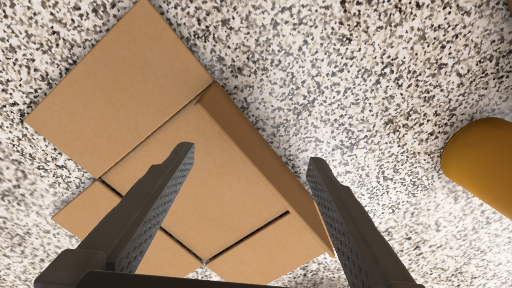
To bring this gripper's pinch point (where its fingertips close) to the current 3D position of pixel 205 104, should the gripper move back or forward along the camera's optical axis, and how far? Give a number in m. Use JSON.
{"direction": "forward", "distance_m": 0.026}

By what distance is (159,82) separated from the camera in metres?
0.276

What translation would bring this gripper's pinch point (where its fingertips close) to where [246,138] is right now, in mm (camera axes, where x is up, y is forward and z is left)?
(17, 71, 7)

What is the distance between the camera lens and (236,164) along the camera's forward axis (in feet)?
1.085

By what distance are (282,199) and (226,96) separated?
137 mm

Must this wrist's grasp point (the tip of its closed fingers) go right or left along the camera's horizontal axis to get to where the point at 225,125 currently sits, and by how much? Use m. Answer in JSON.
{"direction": "left", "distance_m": 0.024}

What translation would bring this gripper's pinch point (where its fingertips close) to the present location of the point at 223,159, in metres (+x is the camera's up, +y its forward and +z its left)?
(-0.010, 0.159, 0.042)

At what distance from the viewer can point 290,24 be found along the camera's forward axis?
267 mm

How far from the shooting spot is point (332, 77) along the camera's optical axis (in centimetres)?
29.2

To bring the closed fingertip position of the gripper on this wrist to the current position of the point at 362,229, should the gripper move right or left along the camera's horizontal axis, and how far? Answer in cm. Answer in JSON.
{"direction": "right", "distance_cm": 4.7}

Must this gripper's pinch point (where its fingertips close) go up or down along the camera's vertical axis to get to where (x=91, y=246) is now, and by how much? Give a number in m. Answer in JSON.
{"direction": "down", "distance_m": 0.020}

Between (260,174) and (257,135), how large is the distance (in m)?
0.090

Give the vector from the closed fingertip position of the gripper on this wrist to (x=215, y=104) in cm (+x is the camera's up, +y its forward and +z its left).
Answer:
(4.8, 5.1, 3.5)

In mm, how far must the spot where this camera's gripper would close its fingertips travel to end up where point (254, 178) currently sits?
177

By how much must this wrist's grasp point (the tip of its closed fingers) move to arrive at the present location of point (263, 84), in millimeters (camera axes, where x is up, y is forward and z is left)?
(86, 125, -12)

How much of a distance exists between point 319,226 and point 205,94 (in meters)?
0.197

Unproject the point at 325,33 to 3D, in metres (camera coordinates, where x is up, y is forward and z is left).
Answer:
(0.128, 0.272, -0.081)

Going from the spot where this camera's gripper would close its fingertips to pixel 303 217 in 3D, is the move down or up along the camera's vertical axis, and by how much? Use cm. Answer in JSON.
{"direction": "down", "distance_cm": 6.3}

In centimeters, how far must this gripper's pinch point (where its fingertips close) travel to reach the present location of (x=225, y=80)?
15.5

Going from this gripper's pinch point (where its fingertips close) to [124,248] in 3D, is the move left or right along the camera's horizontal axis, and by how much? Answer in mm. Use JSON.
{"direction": "left", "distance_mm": 39}
